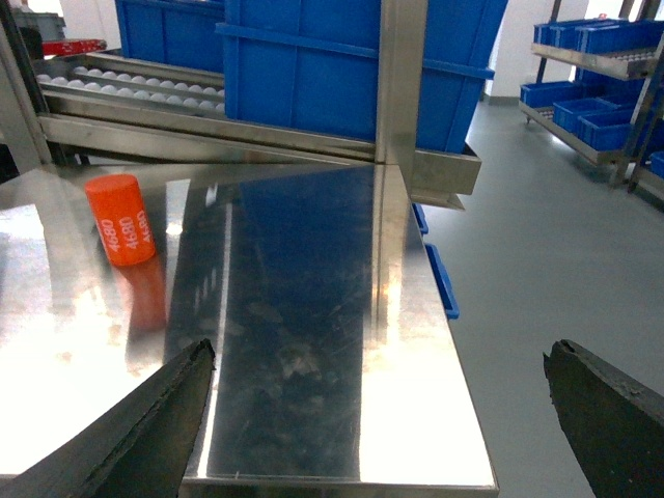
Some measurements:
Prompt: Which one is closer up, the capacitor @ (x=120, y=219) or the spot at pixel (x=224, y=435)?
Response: spot at pixel (x=224, y=435)

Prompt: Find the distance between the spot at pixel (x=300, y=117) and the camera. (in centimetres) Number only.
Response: 77.1

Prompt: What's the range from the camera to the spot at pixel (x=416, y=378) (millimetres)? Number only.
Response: 297

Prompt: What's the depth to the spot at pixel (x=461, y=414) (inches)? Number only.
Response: 10.6

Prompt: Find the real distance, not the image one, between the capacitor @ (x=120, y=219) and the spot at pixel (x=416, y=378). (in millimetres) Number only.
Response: 314

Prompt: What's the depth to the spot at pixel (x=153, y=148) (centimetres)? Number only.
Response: 72.5

